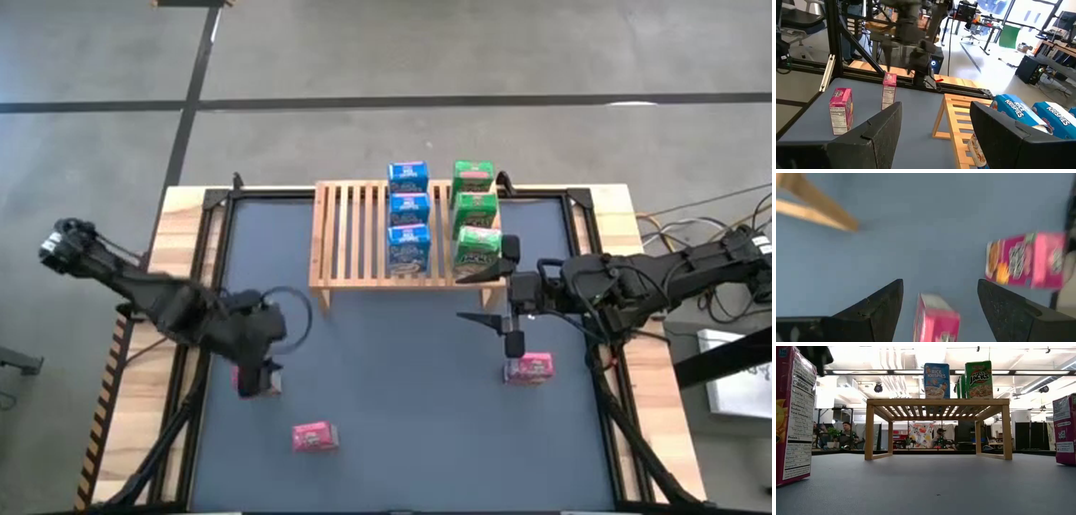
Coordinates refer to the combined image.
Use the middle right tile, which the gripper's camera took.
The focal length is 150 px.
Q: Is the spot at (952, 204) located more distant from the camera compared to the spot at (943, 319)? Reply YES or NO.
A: YES.
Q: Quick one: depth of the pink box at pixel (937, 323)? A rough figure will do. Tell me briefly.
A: Somewhere near 7 in.
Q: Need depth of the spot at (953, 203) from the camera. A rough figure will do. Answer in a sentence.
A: Its depth is about 12 in.
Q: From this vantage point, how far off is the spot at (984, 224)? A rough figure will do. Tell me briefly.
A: Around 12 in.
